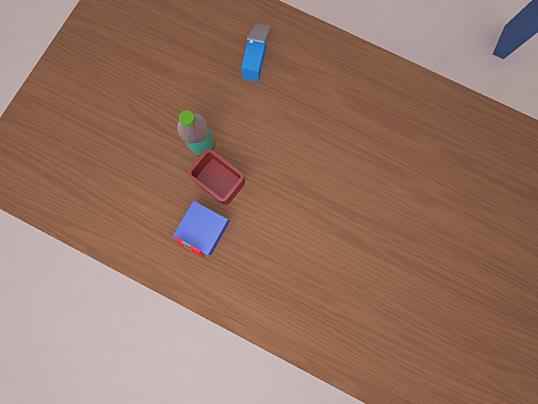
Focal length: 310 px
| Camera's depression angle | 81 degrees |
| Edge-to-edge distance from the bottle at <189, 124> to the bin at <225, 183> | 0.3 inches |
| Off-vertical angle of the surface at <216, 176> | 90 degrees |
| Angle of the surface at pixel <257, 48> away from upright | 90 degrees |
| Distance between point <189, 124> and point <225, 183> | 7.5 inches |
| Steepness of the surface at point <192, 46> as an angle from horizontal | 0 degrees |
